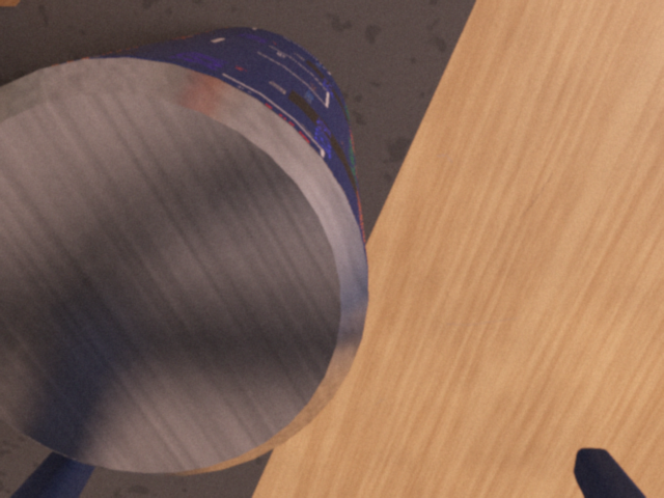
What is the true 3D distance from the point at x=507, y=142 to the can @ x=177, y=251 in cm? 14.5 cm
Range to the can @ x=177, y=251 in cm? 8.7 cm
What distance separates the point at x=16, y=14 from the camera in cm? 19.1 cm
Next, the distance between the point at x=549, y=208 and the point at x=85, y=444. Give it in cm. 16.4 cm
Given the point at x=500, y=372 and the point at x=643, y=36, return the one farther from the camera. the point at x=500, y=372
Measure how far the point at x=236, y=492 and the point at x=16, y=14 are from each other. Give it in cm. 18.6 cm
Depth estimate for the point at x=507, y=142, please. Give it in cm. 20.5 cm
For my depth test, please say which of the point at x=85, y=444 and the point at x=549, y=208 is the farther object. the point at x=549, y=208
